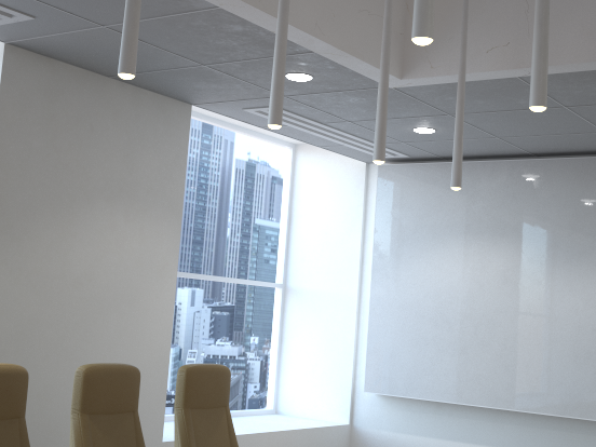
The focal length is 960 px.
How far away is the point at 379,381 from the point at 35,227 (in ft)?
14.8

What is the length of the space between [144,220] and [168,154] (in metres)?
0.63

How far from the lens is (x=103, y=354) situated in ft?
24.8

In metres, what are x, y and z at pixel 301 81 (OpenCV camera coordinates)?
(0.03, -1.08, 7.26)

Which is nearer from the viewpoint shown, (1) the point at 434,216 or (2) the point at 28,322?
(2) the point at 28,322

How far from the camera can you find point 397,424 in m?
10.2

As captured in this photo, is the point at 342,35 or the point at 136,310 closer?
the point at 342,35

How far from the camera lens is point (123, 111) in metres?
7.71

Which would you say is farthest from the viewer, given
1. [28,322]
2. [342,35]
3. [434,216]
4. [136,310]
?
[434,216]

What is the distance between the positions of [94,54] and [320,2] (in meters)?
1.83

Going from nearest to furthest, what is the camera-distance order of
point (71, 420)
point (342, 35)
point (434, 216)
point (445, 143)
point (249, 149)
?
point (71, 420), point (342, 35), point (445, 143), point (434, 216), point (249, 149)

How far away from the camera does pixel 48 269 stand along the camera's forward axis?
7.10 meters

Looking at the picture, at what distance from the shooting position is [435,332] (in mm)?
9853

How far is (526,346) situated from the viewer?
9277mm

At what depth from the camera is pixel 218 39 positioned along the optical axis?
6.29 meters

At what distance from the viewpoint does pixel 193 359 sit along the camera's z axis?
32.7 feet

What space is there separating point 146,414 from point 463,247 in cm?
371

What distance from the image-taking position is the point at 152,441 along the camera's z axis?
8.01 metres

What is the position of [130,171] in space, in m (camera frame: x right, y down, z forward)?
(-1.36, -0.43, 7.77)

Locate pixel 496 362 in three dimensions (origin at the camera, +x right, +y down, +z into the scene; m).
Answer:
(1.95, 1.36, 9.44)

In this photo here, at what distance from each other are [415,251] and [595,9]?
434 centimetres

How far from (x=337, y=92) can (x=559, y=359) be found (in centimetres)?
353

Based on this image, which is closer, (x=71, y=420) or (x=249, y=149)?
(x=71, y=420)
